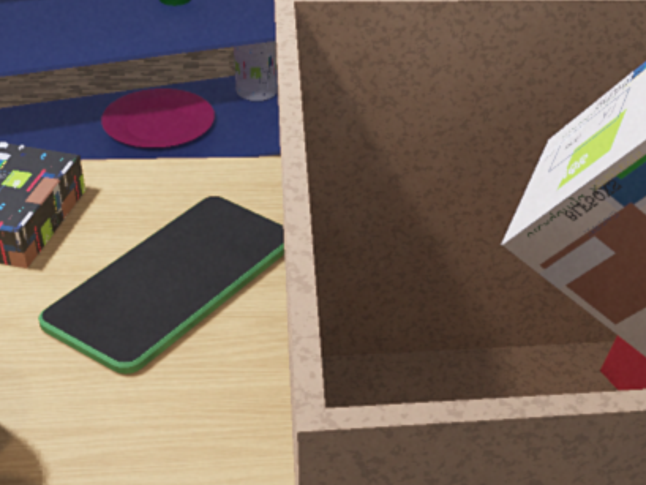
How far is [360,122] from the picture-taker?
54.2 cm

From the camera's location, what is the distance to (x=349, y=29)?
51.1 centimetres

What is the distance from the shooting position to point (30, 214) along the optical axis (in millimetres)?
699

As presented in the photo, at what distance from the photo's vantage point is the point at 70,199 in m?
0.745

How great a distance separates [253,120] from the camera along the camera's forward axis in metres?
1.829

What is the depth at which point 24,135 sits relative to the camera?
1.794 m

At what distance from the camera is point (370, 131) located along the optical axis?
546 millimetres

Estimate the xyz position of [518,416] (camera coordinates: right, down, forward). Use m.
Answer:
(0.054, 0.048, 0.307)

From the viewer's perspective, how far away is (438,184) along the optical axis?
1.859 ft

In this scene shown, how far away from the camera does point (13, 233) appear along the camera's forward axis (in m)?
0.687
